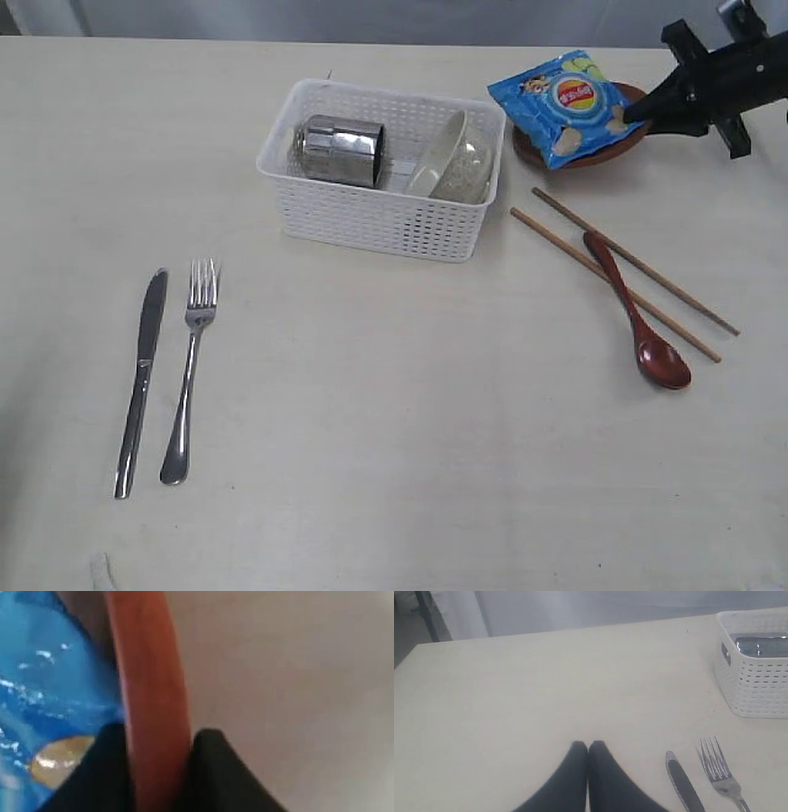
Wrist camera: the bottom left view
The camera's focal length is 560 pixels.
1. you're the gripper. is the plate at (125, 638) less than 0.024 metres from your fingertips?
No.
